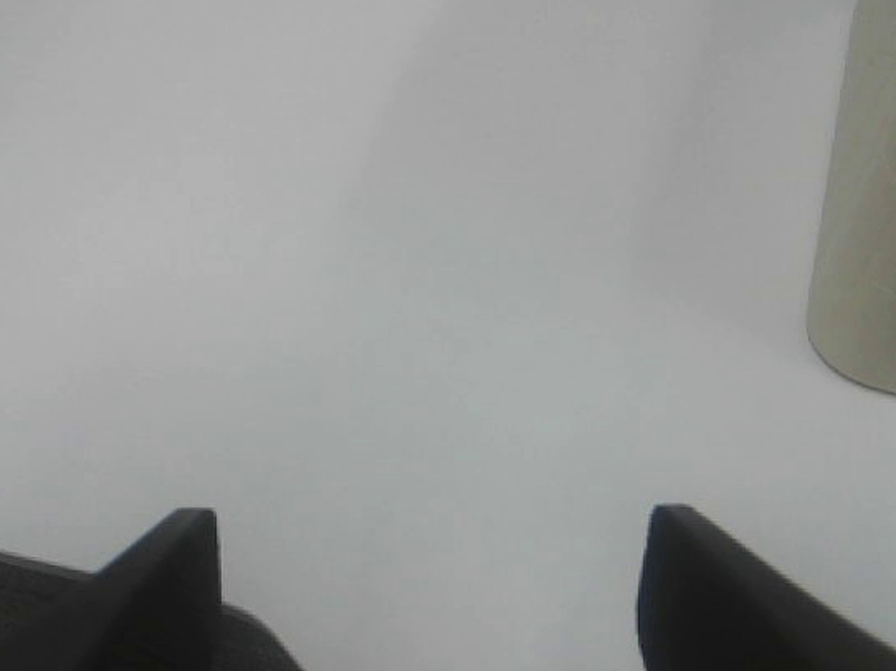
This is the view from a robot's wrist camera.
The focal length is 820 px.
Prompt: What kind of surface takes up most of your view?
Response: A smooth, plain whitish-grey surface

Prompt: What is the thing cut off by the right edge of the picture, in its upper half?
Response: It's a beige object with a rounded base, perhaps a cup or other container, only partly in view.

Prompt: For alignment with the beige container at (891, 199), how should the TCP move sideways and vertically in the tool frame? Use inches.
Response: right 6.6 inches, up 0.7 inches

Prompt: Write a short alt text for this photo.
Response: A mostly empty pale surface seen past two dark gripper fingers, with part of a beige object at the right edge.

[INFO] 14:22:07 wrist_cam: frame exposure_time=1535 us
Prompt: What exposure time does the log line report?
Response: The log line reports an exposure time of 1535 us.

